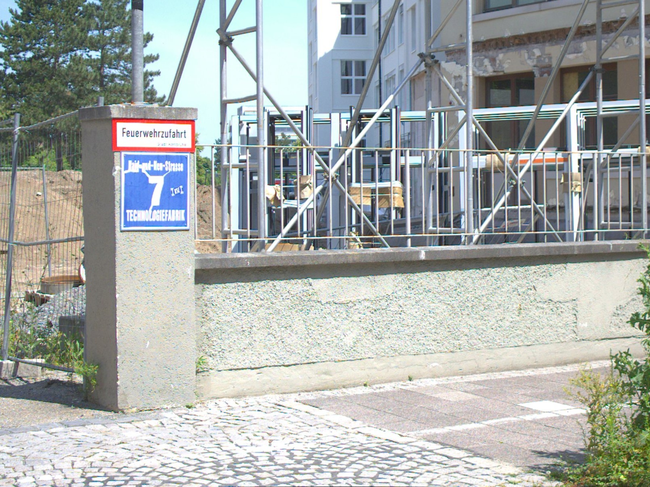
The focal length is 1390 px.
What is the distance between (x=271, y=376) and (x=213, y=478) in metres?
2.39

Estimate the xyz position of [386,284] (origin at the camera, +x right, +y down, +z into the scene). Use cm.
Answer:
(45, 30, 1011)

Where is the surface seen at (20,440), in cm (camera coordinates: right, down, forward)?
(-181, 116, 827)

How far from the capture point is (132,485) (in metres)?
7.18

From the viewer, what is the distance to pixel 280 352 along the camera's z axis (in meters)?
9.64

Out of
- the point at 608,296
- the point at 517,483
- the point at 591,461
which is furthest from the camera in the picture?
the point at 608,296

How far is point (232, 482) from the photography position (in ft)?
23.5

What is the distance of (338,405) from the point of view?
372 inches

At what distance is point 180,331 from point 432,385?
2178mm

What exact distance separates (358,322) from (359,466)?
240cm

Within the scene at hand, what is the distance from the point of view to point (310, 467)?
25.1ft

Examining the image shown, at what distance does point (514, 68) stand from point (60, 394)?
27772 millimetres

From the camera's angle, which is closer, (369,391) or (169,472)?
(169,472)

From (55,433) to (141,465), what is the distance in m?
1.00

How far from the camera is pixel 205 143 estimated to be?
9.16 m

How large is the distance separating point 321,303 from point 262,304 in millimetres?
488

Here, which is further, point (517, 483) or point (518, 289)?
point (518, 289)

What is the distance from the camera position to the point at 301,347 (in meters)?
9.73

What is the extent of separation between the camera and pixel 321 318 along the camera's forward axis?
32.2 ft

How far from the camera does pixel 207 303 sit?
9.31 m

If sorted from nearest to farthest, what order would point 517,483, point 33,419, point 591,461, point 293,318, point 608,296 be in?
1. point 517,483
2. point 591,461
3. point 33,419
4. point 293,318
5. point 608,296

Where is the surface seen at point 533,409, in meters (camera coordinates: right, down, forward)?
(1.41, 1.11, 9.41)

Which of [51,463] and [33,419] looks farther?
[33,419]
